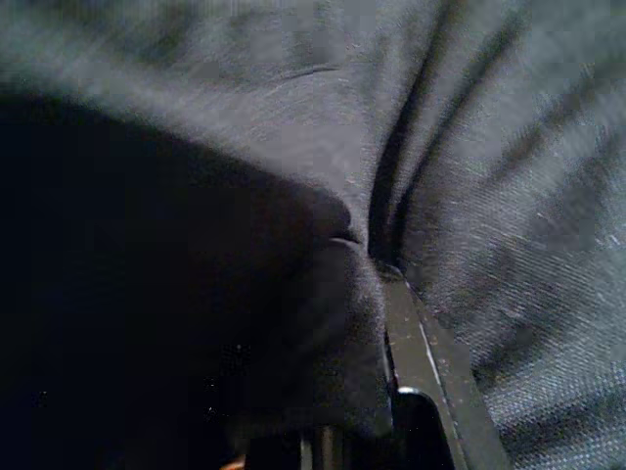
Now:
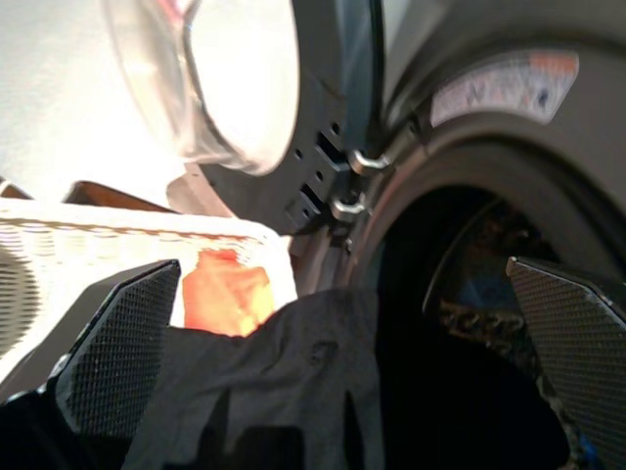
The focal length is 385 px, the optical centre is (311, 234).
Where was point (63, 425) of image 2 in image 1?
on the gripper
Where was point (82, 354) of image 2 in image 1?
on the gripper
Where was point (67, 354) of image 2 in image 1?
on the gripper
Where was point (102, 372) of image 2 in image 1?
on the gripper
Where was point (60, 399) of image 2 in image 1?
on the gripper
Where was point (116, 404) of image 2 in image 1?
on the gripper
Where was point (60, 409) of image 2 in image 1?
on the gripper
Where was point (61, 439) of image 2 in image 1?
on the gripper
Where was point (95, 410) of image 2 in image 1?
on the gripper
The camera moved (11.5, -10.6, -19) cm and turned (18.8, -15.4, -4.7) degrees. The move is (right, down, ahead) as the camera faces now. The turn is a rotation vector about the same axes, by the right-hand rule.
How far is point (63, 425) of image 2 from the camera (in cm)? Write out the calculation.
Same point in image 1: it moves with the camera, so can't triangulate
Depth by eye ≈ 6.1 cm
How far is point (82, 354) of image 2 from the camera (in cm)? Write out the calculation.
Same point in image 1: it moves with the camera, so can't triangulate
Depth by eye ≈ 6.5 cm
